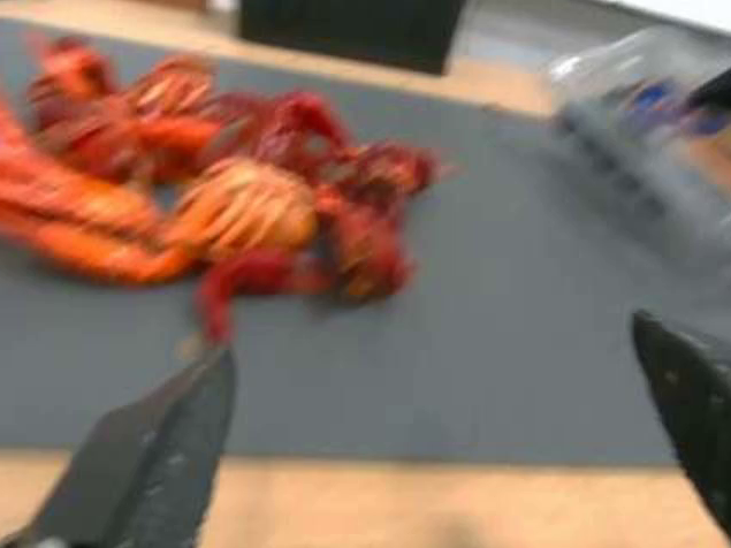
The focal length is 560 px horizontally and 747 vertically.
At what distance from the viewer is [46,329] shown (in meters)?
0.172

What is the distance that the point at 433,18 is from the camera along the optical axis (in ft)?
1.946

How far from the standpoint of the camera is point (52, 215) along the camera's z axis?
20.1cm

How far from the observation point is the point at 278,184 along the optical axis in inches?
8.27

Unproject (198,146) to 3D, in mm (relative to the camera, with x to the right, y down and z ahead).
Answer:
(-77, -43, 259)

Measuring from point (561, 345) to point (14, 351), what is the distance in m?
0.188

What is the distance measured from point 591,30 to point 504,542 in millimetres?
3243

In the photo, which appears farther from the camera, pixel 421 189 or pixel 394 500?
pixel 421 189

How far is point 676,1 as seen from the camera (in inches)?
106.02

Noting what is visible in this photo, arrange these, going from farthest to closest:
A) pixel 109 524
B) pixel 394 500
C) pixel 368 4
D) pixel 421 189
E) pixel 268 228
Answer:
pixel 368 4
pixel 421 189
pixel 268 228
pixel 394 500
pixel 109 524

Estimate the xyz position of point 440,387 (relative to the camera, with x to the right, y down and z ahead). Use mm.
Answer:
(24, 29, 184)

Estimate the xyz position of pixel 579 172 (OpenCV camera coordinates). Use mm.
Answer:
(158, -56, 411)

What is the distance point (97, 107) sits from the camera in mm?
258

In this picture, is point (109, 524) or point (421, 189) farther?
point (421, 189)

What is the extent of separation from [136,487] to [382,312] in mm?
136

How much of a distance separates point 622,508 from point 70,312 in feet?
0.580

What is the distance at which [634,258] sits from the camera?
0.298m

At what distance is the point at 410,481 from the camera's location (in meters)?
0.152

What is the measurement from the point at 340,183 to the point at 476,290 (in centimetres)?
7.4

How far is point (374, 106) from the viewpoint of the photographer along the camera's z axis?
456 millimetres

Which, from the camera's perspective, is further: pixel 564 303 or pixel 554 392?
pixel 564 303

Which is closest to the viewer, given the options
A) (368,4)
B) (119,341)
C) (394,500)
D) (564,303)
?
(394,500)

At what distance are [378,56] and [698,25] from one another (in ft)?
9.257
